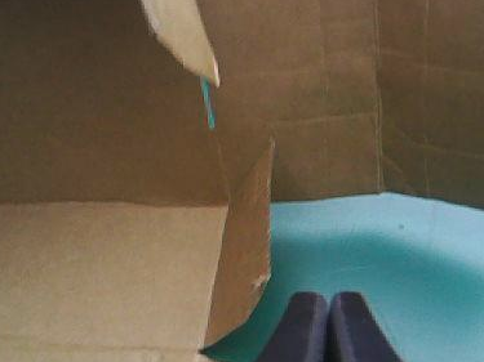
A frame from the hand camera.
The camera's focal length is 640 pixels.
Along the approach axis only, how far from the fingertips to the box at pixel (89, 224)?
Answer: 27.9 centimetres
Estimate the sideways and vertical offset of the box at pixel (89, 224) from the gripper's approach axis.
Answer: left by 15.3 centimetres and down by 11.0 centimetres
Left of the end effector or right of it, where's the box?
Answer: left
